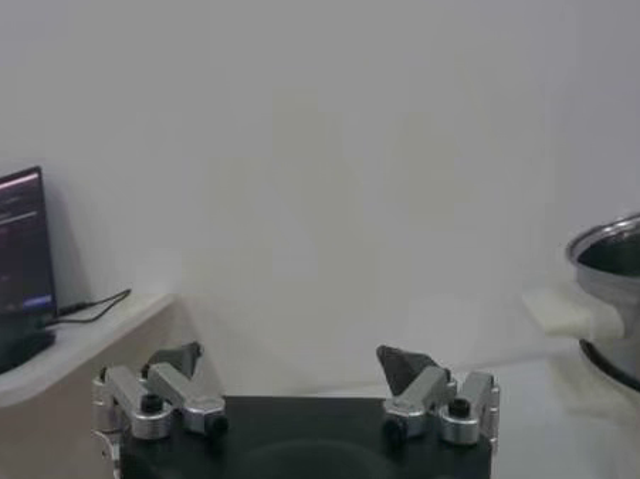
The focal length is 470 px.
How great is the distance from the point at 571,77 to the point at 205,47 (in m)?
0.507

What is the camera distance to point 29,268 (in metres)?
0.721

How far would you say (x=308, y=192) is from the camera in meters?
0.697

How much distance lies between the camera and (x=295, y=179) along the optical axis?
0.697 metres

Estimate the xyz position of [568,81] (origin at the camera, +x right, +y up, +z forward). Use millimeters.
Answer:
(321, 206, 636)

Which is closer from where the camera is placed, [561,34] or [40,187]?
[561,34]

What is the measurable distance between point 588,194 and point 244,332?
1.728ft

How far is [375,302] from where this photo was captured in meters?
0.710

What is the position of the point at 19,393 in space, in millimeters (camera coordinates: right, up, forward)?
(-291, -149, 422)

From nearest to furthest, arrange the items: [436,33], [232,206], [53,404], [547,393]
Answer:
1. [547,393]
2. [436,33]
3. [232,206]
4. [53,404]

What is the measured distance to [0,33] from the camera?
0.728m

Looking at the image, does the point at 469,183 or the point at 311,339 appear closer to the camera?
the point at 469,183

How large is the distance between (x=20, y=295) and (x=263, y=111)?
49.7 centimetres

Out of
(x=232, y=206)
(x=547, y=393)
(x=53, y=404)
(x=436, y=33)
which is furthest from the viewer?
(x=53, y=404)

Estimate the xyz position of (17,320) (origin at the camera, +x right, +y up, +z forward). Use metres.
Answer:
(-0.492, -0.133, 0.712)

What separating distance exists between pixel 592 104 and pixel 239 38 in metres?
0.489

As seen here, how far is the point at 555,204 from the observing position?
0.661m

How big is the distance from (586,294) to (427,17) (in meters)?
0.453

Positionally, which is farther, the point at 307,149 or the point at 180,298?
the point at 180,298

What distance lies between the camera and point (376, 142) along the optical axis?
2.218ft

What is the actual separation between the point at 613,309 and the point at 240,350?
55.0cm

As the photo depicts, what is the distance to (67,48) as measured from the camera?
0.716 metres

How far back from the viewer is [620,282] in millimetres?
302
